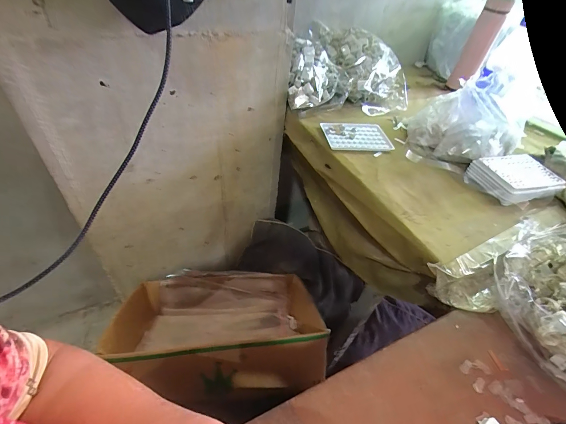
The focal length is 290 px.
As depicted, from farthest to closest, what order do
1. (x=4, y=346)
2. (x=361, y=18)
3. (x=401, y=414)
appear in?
1. (x=361, y=18)
2. (x=401, y=414)
3. (x=4, y=346)

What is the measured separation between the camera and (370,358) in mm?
323

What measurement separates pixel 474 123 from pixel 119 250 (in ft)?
2.627

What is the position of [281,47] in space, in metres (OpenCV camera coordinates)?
(-0.002, -0.316, 0.561)

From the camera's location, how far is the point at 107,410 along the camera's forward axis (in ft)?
0.778

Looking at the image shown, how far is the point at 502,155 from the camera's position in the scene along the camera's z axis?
54.5 cm

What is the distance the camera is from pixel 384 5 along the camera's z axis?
0.817 metres

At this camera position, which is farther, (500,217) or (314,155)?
(314,155)

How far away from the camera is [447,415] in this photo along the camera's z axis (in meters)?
0.293

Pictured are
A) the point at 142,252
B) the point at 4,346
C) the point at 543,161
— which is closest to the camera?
the point at 4,346

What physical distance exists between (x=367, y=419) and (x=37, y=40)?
0.601 metres

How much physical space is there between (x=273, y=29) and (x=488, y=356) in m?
0.578

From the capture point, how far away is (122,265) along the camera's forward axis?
2.336 ft

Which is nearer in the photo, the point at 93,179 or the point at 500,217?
the point at 500,217

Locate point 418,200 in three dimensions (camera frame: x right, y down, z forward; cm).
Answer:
(22.0, -1.9, 47.4)

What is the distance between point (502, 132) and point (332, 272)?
1.678 feet

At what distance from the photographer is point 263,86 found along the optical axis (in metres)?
0.611

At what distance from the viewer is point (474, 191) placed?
506 millimetres

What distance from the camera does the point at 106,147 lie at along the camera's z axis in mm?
519

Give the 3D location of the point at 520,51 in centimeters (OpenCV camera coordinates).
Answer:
(65.7, -44.5, 81.1)

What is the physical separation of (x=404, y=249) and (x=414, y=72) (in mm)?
838

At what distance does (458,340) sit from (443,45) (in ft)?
3.020

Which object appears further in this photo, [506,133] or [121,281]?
[121,281]
